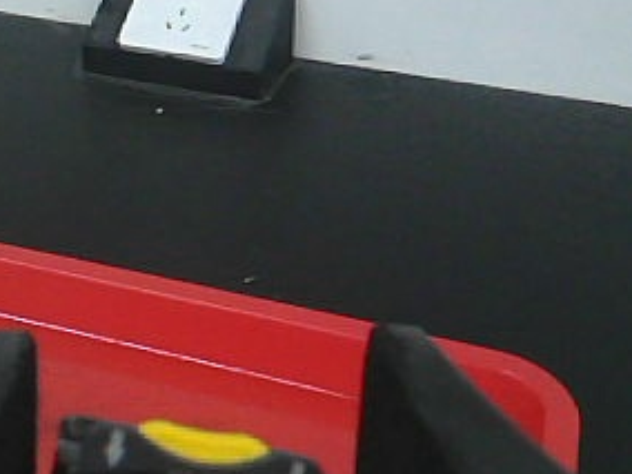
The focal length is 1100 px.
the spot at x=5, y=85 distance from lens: 0.817 m
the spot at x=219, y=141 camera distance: 0.764 m
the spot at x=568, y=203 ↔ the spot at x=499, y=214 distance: 0.049 m
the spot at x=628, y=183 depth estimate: 0.750 m
